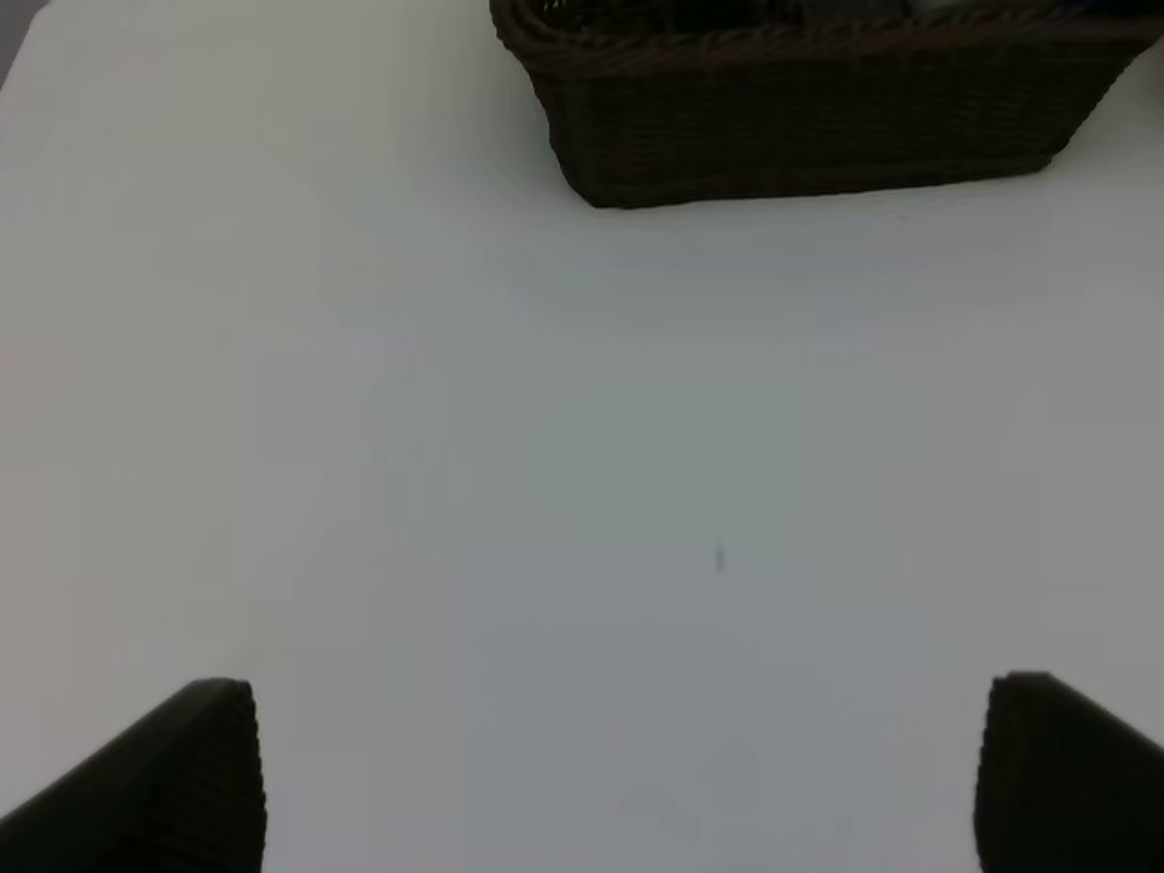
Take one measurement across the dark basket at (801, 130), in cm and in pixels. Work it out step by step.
Actual size: about 24.0 cm
Edges: (542, 104), (1095, 104)
Size in pixels = 1095 - 542 = 553 px
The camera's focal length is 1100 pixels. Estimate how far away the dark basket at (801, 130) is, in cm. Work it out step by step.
Distance = focal length * actual size / size in pixels = 1100 * 24.0 / 553 = 47.7 cm
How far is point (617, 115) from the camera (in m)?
0.46
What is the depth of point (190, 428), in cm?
45.2
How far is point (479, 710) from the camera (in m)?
0.39
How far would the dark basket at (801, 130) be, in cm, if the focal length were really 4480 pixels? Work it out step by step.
Distance = focal length * actual size / size in pixels = 4480 * 24.0 / 553 = 194.4 cm
